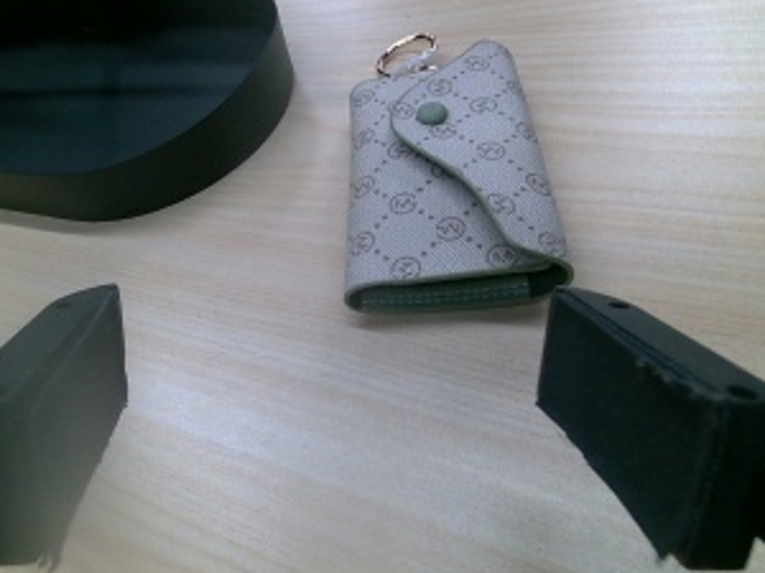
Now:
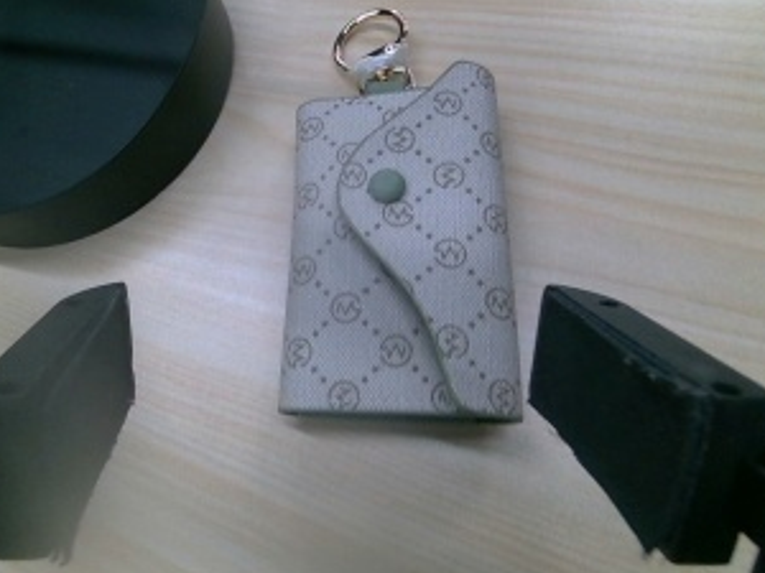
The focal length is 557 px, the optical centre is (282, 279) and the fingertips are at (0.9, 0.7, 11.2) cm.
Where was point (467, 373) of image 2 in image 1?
[518, 225]
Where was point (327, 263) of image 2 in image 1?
[384, 176]
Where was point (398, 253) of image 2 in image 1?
[446, 152]
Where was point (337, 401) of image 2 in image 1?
[400, 272]
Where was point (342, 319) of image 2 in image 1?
[401, 212]
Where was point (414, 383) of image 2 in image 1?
[470, 250]
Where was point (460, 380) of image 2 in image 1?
[511, 228]
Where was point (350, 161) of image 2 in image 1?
[400, 102]
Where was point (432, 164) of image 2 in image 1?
[468, 100]
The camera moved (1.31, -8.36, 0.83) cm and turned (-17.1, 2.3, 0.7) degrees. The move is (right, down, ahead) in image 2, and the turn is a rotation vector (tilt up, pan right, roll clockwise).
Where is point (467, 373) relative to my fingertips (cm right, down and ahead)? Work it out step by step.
In image 1: (518, 225)
Lens distortion: small
With the camera's turn undone = (518, 225) rotated by (17.1, -2.3, -0.7) degrees = (507, 46)
Disparity in y = 46 - 373 = -327 px
Pixels from centre = 46 - 279 = -233 px
Depth = (focal length * move down - pixels from centre * move ahead) / disparity = (557 * (-8.36) - (-233) * 0.83) / (-327) = (-4656.52 - (-193.39)) / (-327) = -4463.13 / (-327) = 13.6 cm
Right of the camera = (x - centre x) * depth / focal length = (467 - 282) * 13.6 / 557 = 4.5 cm
Down from the camera = (y - centre y) * depth / focal length = (373 - 279) * 13.6 / 557 = 2.3 cm
Offset = (right, down, depth) - fingertips = (4.5, 2.3, 13.6) - (0.9, 0.7, 11.2) = (3.6, 1.6, 2.4) cm
Would the fingertips close on that exact spot? no
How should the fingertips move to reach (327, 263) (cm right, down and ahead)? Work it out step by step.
In image 1: (384, 176)
Lens distortion: small
With the camera's turn undone = (384, 176) rotated by (17.1, -2.3, -0.7) degrees = (368, -12)
Disparity in y = -12 - 263 = -275 px
Pixels from centre = -12 - 279 = -291 px
Depth = (focal length * move down - pixels from centre * move ahead) / disparity = (557 * (-8.36) - (-291) * 0.83) / (-275) = (-4656.52 - (-241.53)) / (-275) = -4414.99 / (-275) = 16.1 cm
Right of the camera = (x - centre x) * depth / focal length = (327 - 282) * 16.1 / 557 = 1.3 cm
Down from the camera = (y - centre y) * depth / focal length = (263 - 279) * 16.1 / 557 = -0.5 cm
Offset = (right, down, depth) - fingertips = (1.3, -0.5, 16.1) - (0.9, 0.7, 11.2) = (0.4, -1.2, 4.9) cm
Would the fingertips close on that exact spot? no
